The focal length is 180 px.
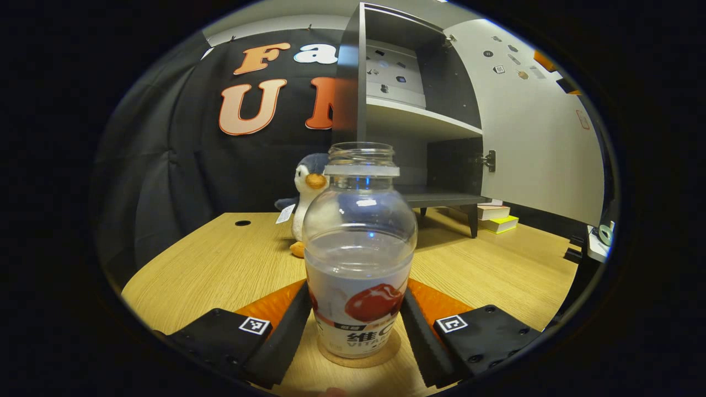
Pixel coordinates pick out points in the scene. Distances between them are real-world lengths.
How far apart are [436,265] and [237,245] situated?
44.8 centimetres

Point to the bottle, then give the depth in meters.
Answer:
(359, 248), 0.080 meters

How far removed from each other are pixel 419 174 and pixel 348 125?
1.201ft

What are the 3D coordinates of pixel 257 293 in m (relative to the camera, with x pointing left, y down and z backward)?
(0.143, 0.161, -0.207)

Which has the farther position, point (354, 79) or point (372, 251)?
point (354, 79)

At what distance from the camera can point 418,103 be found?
56.1 centimetres

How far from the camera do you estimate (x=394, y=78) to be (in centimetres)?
52.5

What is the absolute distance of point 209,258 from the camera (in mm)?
264

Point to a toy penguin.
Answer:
(306, 201)

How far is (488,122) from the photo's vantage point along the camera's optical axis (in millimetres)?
313

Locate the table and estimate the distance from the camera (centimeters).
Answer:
(220,270), 23.8 centimeters

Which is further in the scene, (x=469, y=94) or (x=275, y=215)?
(x=275, y=215)

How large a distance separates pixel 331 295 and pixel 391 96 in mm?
687

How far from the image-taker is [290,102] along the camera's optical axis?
0.59m

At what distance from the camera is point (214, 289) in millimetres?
184

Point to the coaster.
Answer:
(361, 355)

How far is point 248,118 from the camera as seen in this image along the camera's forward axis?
0.57 metres

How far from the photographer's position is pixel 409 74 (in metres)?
0.54

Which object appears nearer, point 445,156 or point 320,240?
point 320,240

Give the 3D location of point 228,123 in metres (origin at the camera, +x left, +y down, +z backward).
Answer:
(0.526, -0.375, -0.553)

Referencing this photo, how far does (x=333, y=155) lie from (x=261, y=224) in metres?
0.52
